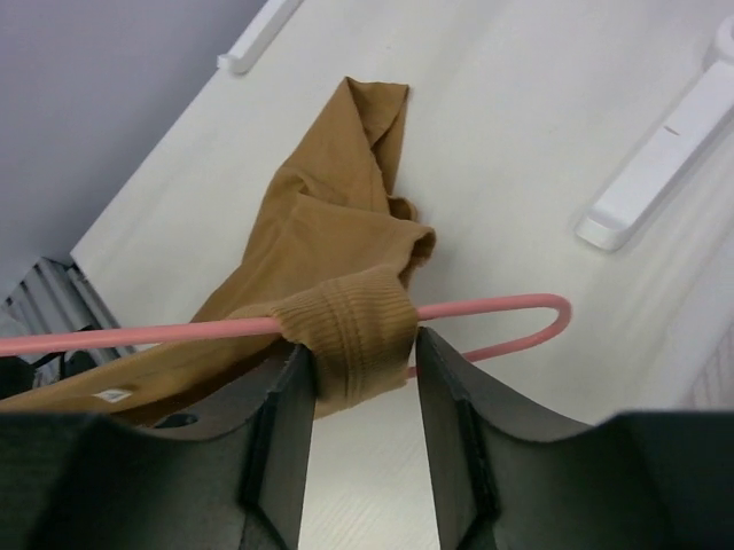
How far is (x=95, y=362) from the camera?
1.621 feet

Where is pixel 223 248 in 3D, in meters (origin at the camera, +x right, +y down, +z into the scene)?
(-0.158, -0.034, 0.476)

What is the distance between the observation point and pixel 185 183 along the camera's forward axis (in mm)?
550

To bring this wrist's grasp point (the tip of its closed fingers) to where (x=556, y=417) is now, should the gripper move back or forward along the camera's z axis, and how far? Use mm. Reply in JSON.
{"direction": "back", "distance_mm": 74}

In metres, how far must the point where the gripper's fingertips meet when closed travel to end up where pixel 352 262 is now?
0.217

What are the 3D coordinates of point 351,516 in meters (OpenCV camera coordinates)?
(-0.014, 0.168, 0.317)

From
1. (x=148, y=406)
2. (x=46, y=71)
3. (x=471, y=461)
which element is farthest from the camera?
(x=46, y=71)

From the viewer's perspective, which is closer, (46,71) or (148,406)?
(148,406)

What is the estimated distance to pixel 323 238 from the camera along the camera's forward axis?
384 mm

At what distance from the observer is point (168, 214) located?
540 mm

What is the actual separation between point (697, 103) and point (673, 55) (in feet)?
0.221

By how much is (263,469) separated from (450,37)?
482mm

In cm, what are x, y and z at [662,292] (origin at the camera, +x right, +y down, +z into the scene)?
(18.8, 0.8, 28.8)

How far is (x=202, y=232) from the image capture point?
501mm

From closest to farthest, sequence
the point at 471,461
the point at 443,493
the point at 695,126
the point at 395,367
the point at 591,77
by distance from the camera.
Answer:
the point at 471,461 → the point at 443,493 → the point at 395,367 → the point at 695,126 → the point at 591,77

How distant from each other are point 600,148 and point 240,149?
383 millimetres

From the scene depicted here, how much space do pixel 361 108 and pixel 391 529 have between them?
0.368 metres

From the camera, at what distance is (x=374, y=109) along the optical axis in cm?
44.3

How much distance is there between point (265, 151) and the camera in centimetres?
50.7

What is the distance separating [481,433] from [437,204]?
33.1 cm

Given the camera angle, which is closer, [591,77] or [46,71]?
[591,77]

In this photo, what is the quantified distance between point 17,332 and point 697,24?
798 millimetres

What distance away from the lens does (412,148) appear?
1.377 ft

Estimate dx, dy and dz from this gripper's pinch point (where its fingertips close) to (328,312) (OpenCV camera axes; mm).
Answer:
(-11, -10, -16)

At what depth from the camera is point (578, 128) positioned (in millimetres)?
356

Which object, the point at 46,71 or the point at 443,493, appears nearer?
the point at 443,493

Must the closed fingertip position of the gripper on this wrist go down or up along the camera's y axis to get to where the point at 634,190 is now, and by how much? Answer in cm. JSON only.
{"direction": "up", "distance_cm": 8.0}
